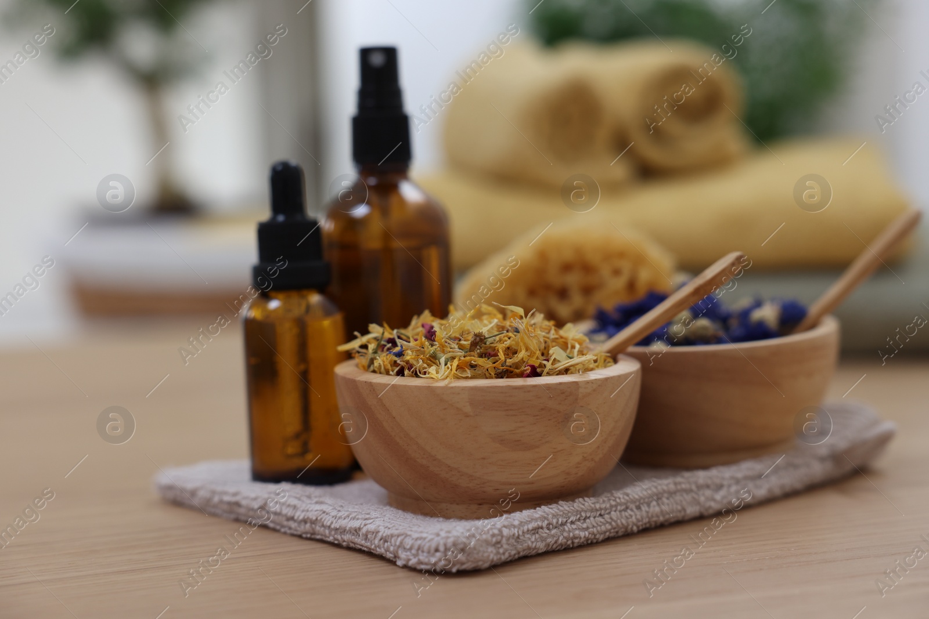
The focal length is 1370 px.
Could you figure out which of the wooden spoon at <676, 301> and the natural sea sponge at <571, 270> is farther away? the natural sea sponge
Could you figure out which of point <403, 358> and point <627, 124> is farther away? point <627, 124>
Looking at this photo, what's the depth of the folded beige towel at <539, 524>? 43.9cm
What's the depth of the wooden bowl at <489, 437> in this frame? 43.9cm
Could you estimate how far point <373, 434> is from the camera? 45.4cm
